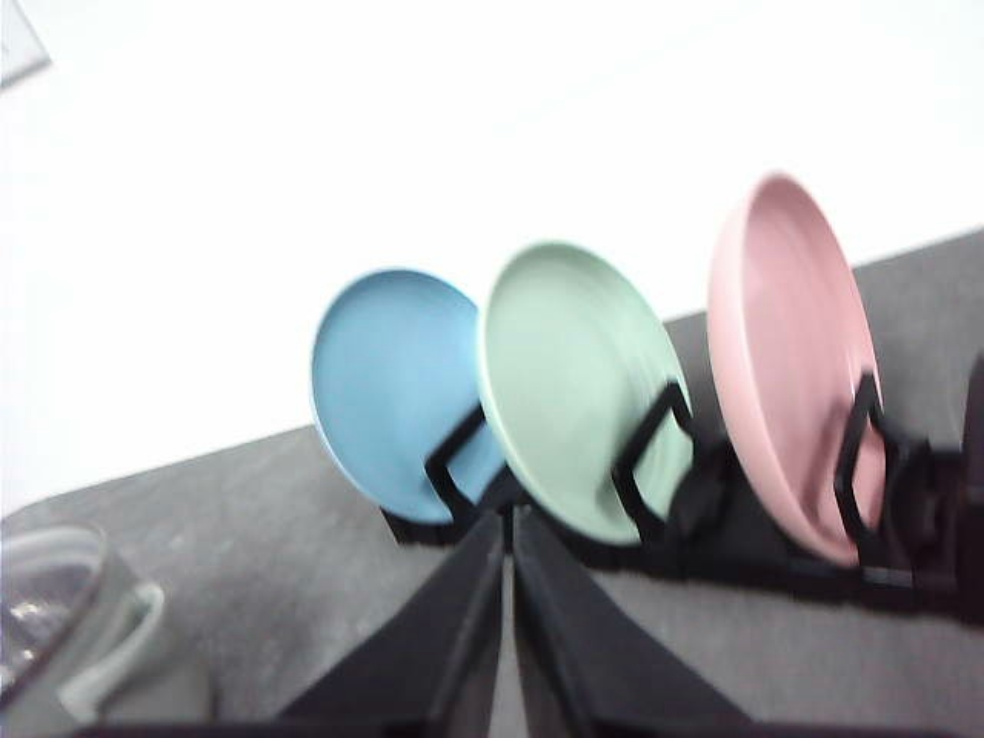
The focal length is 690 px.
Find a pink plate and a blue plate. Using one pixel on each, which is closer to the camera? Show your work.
Pink plate: at (787, 323), depth ≈ 41.0 cm
Blue plate: at (394, 383), depth ≈ 55.6 cm
Compare the depths: 41.0 < 55.6
Closer to the camera: pink plate
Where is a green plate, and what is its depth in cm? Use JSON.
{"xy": [575, 352], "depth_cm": 48.5}
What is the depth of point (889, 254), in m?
0.703
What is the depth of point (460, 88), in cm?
69.7
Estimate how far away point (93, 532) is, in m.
0.448
